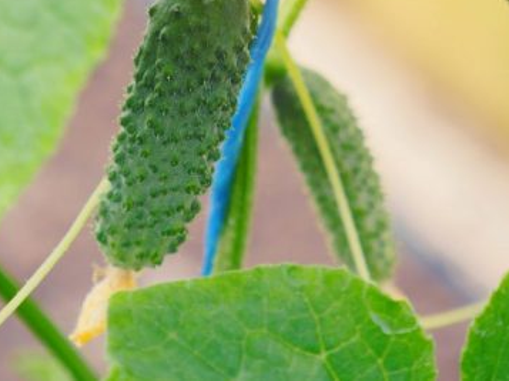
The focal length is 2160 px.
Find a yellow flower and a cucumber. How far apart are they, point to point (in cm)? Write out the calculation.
Yellow flower: at (100, 301), depth ≈ 60.5 cm
Cucumber: at (174, 114), depth ≈ 55.2 cm
Difference across the image ≈ 5.8 cm
Depth difference = 60.5 - 55.2 = 5.3 cm
Straight-line distance = √(difference across the image² + depth difference²) = √(5.8² + 5.3²) = 7.9 cm
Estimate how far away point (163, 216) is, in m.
0.573
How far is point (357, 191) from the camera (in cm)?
66.6
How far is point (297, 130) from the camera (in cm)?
66.6
